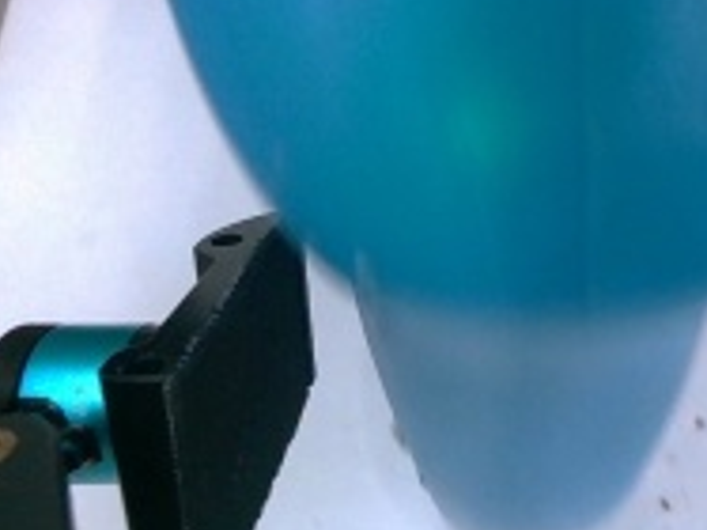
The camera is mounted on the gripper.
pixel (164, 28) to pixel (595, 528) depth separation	3 inches.
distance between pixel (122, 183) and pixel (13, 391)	7 inches.
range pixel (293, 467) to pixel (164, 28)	6 inches.
